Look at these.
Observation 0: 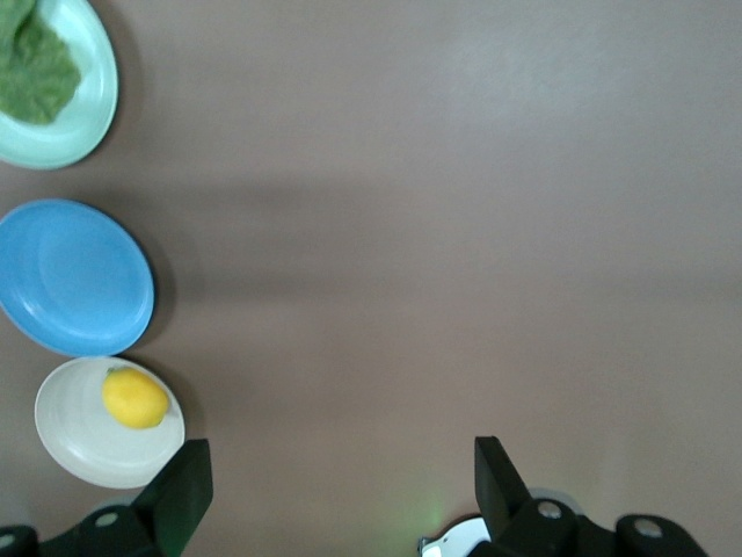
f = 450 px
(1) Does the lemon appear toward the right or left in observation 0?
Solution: Left.
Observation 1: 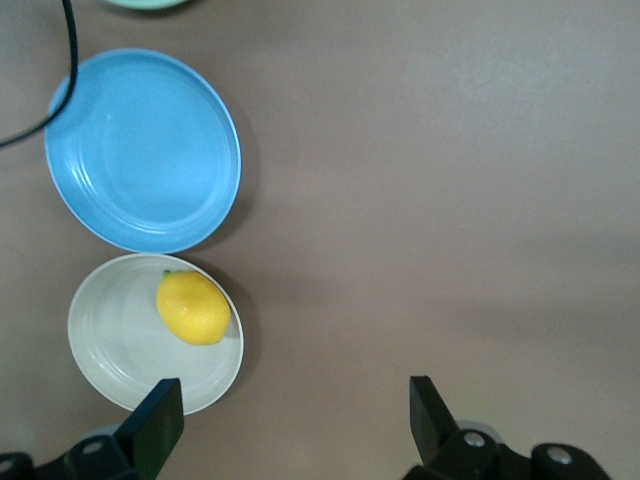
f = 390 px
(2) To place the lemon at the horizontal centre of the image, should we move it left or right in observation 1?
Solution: Right.
